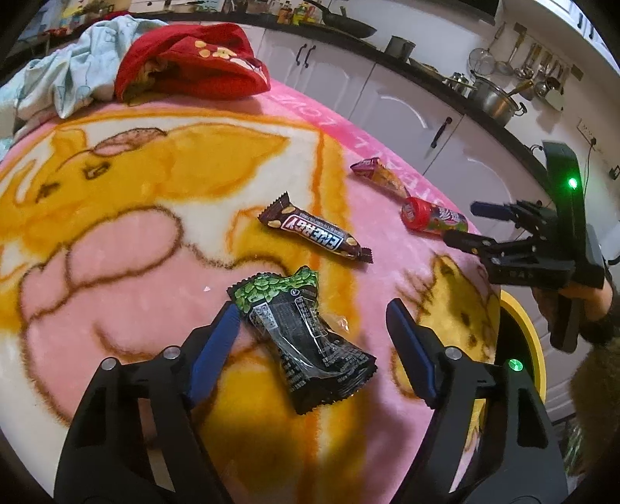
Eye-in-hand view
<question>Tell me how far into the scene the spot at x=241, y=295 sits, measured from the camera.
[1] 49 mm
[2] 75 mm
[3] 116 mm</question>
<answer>3</answer>
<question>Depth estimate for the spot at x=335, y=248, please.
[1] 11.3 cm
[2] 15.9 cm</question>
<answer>2</answer>
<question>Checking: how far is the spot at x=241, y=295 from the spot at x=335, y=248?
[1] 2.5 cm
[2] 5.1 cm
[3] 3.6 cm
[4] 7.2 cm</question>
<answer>4</answer>
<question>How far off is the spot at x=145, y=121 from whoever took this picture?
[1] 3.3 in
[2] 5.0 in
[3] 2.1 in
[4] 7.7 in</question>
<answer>4</answer>
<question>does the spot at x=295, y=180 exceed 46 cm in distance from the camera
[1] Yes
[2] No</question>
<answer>2</answer>
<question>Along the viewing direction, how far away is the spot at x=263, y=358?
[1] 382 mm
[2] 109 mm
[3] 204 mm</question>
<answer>2</answer>
